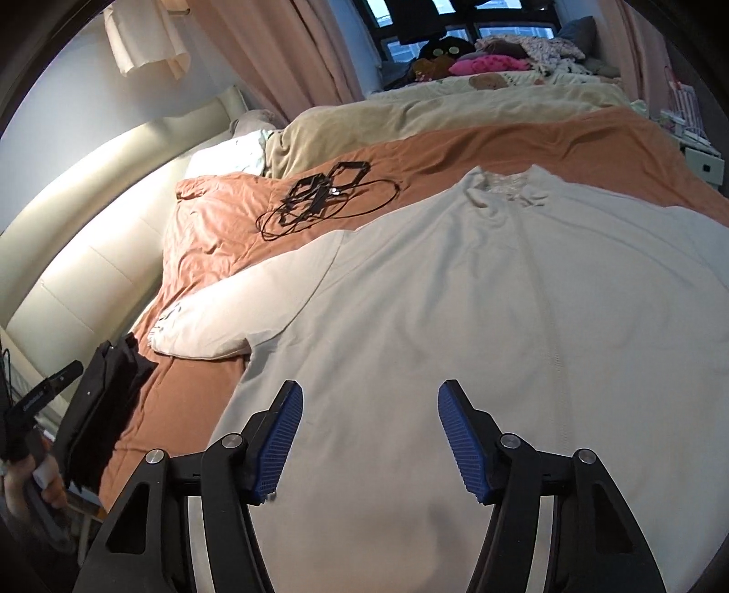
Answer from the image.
Query: What's the z-distance of the point at column 204, row 184 from the camera? Round it.
Result: ~33 in.
Query: Point to the pale grey jacket.
Result: column 455, row 319
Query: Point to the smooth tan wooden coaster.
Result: Can't see any smooth tan wooden coaster.
Query: How far would I have to move to get from the point at column 278, row 351 to the point at column 572, row 280 in a straight line? Round it.
Result: ~14 in.
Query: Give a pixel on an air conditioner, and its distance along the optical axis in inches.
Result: Not in frame.
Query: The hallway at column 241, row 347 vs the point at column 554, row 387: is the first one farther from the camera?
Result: Hallway not found.
